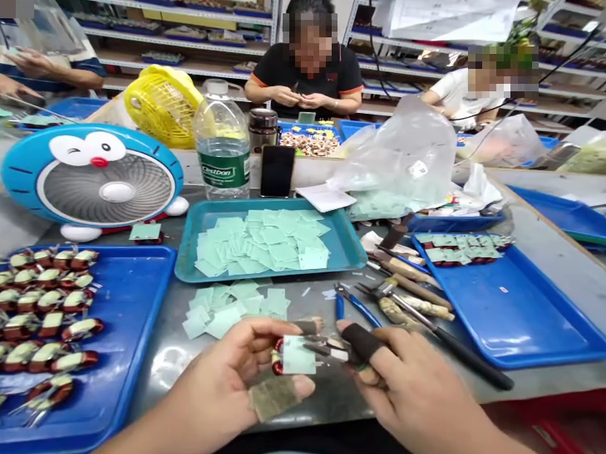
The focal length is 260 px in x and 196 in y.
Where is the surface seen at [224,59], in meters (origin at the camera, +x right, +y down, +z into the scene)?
(-0.569, -1.603, 1.830)

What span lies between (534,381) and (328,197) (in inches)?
21.14

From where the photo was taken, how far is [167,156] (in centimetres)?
45.7

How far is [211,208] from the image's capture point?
58.8 cm

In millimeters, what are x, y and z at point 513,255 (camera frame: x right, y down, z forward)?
(480, 87, 611)

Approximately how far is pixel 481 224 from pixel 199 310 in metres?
0.673

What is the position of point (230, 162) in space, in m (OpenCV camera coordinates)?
(-0.144, -0.172, 0.514)

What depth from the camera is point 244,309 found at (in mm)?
416

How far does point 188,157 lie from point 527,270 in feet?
2.718

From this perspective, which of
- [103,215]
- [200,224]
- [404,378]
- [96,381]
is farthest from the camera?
[200,224]

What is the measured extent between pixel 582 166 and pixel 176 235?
120.3cm

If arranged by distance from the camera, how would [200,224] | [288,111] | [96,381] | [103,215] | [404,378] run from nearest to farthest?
[404,378] < [96,381] < [103,215] < [200,224] < [288,111]

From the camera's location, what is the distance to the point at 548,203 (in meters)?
0.832

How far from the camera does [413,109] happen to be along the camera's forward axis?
47.5cm

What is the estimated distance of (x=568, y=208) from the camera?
2.744ft

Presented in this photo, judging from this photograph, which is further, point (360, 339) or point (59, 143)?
point (59, 143)

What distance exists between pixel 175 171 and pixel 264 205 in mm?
209

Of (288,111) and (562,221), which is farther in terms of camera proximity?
(288,111)

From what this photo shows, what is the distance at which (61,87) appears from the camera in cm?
99.2

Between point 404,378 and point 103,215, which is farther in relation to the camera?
point 103,215

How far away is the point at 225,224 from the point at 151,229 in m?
0.137

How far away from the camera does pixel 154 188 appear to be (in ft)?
1.517

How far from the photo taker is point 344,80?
1136mm
